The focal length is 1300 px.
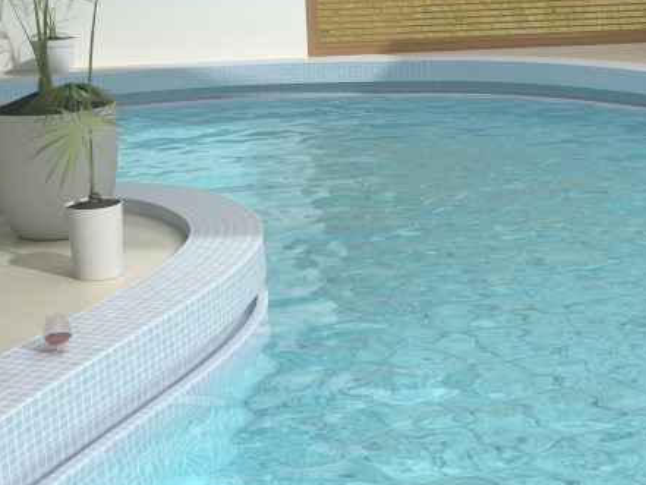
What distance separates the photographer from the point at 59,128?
5397 millimetres

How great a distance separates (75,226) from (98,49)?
304 inches

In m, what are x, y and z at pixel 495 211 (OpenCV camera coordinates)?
(1.03, -0.18, 7.72)

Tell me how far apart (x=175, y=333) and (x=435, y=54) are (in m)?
8.60

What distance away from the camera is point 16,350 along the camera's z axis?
471 cm

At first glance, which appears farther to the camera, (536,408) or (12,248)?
(12,248)

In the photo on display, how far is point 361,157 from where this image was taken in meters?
9.50

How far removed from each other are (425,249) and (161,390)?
7.22 ft

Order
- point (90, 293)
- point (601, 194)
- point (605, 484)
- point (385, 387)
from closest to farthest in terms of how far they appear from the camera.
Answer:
point (605, 484) → point (385, 387) → point (90, 293) → point (601, 194)

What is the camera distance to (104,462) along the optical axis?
4.58m

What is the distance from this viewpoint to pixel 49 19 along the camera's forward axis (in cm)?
1304

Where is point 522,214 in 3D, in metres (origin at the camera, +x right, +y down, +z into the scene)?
(1.18, -0.16, 7.62)

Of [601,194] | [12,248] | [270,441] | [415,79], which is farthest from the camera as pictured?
[415,79]

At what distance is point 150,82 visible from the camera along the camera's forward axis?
40.5 ft

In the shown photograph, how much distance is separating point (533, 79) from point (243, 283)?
22.0 ft

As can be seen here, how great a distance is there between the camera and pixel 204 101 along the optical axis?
40.9 feet

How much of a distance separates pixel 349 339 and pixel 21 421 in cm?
180

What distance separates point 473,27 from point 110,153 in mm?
15028

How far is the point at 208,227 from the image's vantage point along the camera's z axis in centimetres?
630

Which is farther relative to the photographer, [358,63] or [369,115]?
[358,63]

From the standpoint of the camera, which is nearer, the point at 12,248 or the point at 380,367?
the point at 380,367

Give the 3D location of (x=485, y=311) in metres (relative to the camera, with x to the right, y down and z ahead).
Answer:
(0.74, 0.31, 5.92)

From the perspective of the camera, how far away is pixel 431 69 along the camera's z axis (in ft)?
40.1
